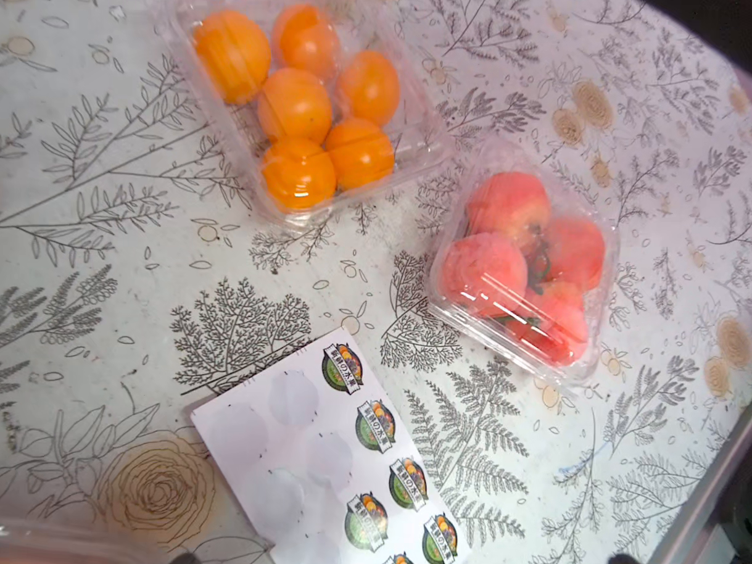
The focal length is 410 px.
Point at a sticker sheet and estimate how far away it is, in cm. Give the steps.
Position in the image: (306, 437)
Opposite edges: (274, 544), (421, 460)
Span in the image = √((421 - 274)² + (544 - 460)²) = 169 px
Actual span ≈ 6.9 cm
Depth = focal length · actual span / span in the image = 410 · 6.9 / 169 = 16.7 cm
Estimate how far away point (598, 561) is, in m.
0.22
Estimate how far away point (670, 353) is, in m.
0.29
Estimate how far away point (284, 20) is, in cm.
19.7
